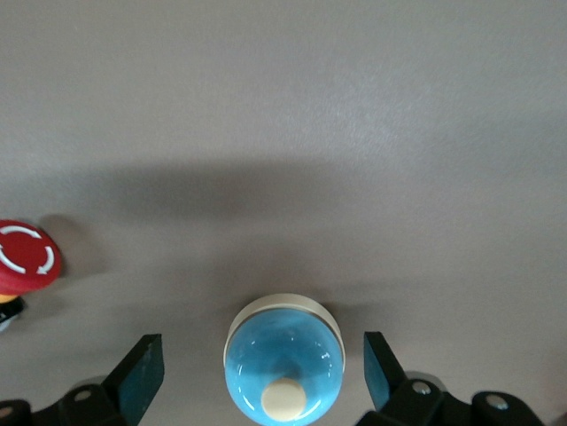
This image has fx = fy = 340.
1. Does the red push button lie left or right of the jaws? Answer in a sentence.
Compared with the jaws, the red push button is off to the left.
